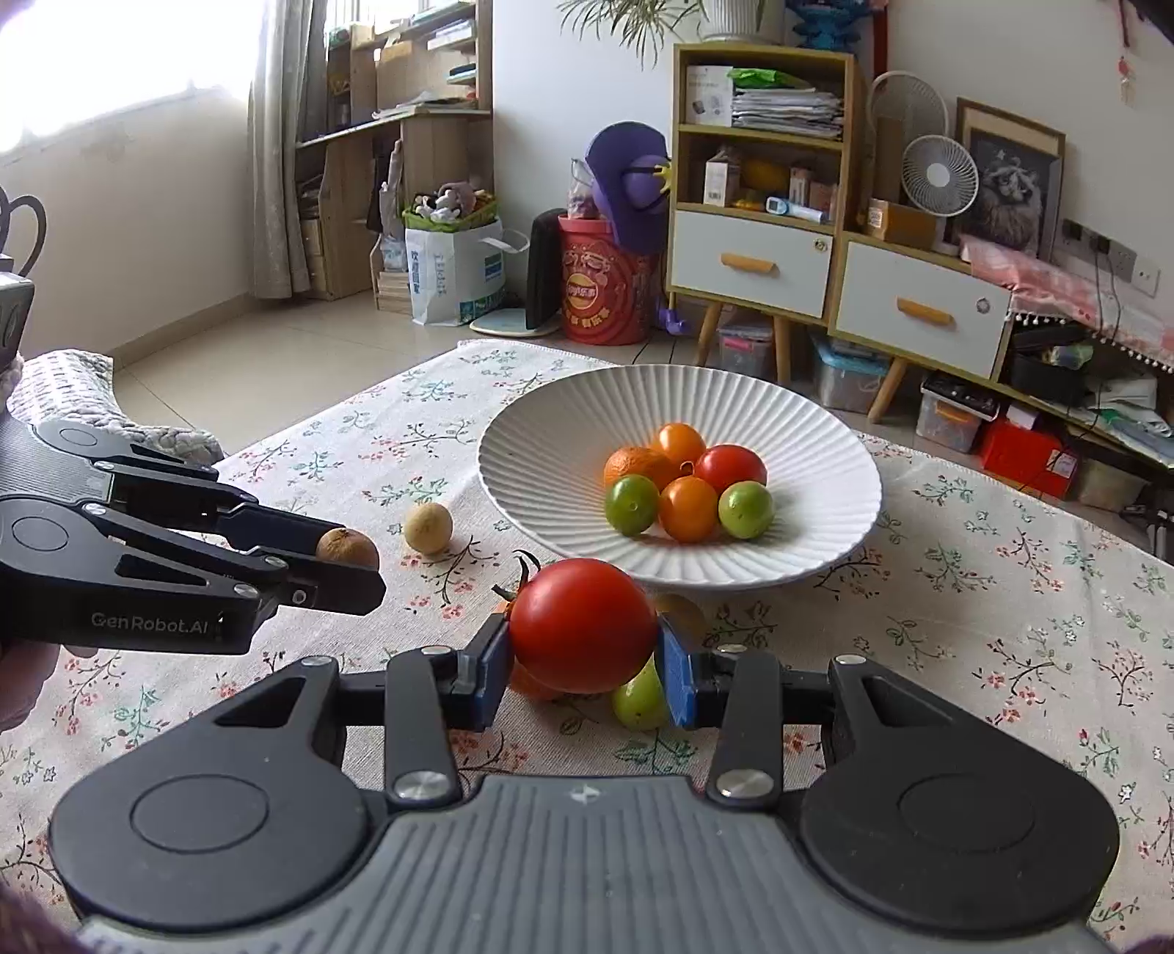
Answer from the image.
the red tomato at x=584, y=624_width - 3.5 cm
true distance the red tomato at x=584, y=624 to the green fruit at x=640, y=698 - 7.4 cm
